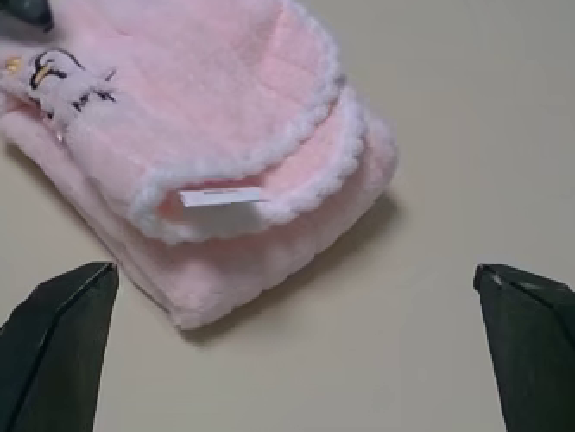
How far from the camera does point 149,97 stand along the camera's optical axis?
0.829ft

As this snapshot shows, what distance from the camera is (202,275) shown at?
0.227 meters

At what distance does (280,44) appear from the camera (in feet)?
0.893

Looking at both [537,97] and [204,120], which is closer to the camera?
[204,120]

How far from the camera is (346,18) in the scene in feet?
1.316

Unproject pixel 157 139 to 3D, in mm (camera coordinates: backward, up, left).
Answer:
(-235, 27, 45)

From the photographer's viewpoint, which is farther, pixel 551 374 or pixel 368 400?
pixel 368 400

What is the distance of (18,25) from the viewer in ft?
0.921

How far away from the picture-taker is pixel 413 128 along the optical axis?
1.082ft

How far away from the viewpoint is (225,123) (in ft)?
0.814

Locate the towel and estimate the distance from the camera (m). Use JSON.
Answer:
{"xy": [197, 127], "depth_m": 0.244}

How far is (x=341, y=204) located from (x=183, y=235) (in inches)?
2.42

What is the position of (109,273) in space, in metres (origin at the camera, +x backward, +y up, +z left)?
(-0.120, -0.010, 0.032)

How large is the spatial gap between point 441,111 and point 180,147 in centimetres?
16.1

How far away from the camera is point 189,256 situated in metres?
0.228

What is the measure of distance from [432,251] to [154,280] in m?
0.110

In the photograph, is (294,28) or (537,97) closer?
(294,28)

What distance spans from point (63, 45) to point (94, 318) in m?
0.193
